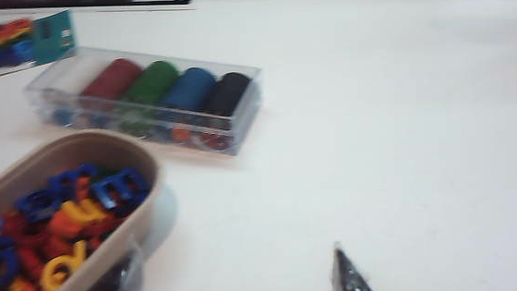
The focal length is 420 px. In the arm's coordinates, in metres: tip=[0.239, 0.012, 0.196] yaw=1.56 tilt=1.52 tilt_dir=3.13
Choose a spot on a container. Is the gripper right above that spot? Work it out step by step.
Container: pixel (54, 93)
Spot straight below the gripper: below the picture
Error right in the picture ≈ -0.206 m
Error up in the picture ≈ 0.257 m
Picture right, in the arm's axes = (cos(yaw), sin(yaw)) = (cos(1.56), sin(1.56)) = (0.011, 1.000)
Picture up, in the arm's axes = (-sin(yaw), cos(yaw)) = (-1.000, 0.011)
Move = error right * picture right + error up * picture up = -0.206 * (0.011, 1.000) + 0.257 * (-1.000, 0.011) = (-0.259, -0.203) m
Goal = tip + move = (0.239, 0.012) + (-0.259, -0.203) = (-0.020, -0.191) m
Distance to move = sqrt((-0.259)^2 + (-0.203)^2) = 0.329 m
Lined up (within 0.02 m)? 0.329 >= 0.02, so no
